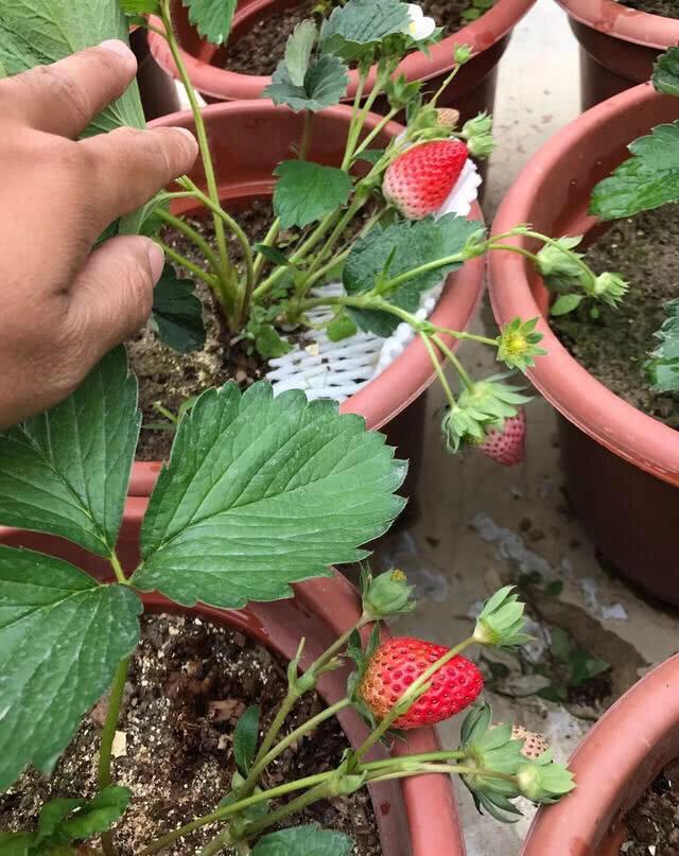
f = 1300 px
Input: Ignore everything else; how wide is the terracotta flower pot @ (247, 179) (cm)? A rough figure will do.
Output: It measures about 20cm.
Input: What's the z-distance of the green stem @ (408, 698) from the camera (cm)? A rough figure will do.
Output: The depth is 41cm.
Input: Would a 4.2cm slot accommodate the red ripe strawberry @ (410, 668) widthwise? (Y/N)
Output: Y.
